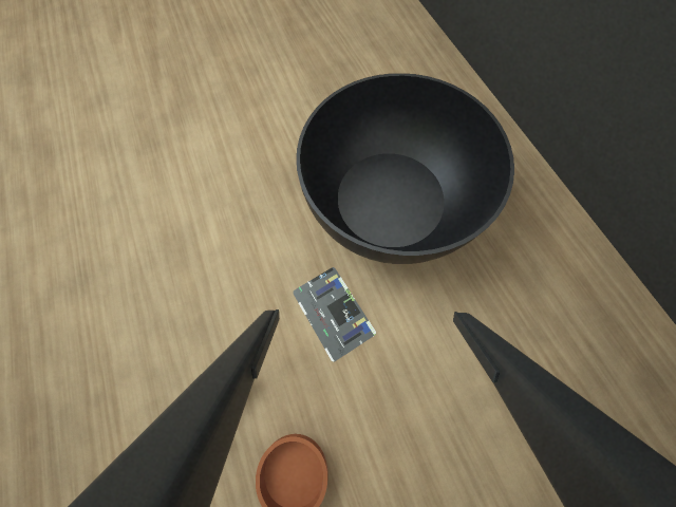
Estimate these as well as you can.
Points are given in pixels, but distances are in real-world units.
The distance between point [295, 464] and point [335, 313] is 14.0 cm.
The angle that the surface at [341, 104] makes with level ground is 86°.
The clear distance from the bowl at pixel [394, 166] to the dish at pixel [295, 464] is 17.0 cm.
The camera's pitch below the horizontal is 71°.
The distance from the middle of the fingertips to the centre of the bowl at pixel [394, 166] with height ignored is 16.4 cm.
